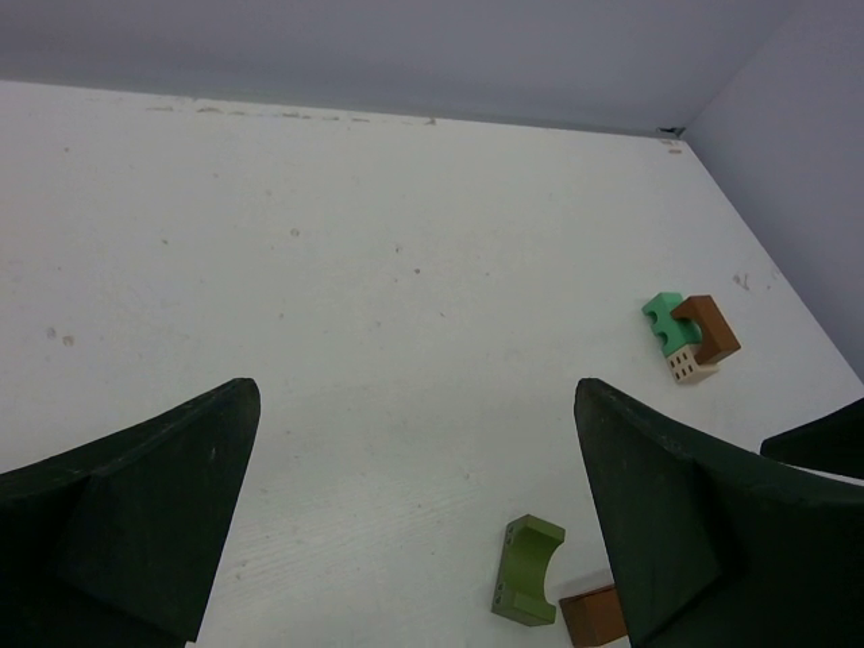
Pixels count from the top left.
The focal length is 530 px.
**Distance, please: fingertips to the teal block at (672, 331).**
Around 45 cm.

